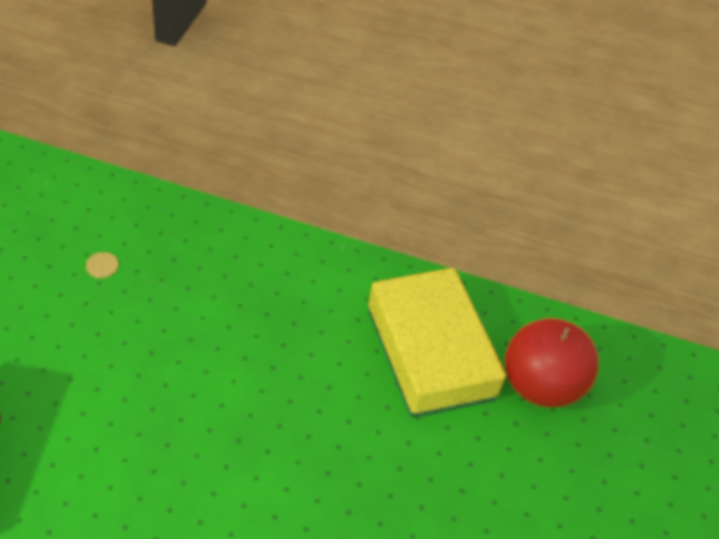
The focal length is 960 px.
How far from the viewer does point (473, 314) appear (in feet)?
2.211

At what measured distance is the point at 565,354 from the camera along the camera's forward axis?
0.633 meters

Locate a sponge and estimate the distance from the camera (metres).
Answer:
(433, 344), 0.654 metres

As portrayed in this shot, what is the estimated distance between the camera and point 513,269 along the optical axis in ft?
5.527

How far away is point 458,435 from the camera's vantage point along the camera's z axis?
2.125ft

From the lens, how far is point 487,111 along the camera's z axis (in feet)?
6.365

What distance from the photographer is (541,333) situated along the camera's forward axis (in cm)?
64.3

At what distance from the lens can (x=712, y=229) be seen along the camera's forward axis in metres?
1.793
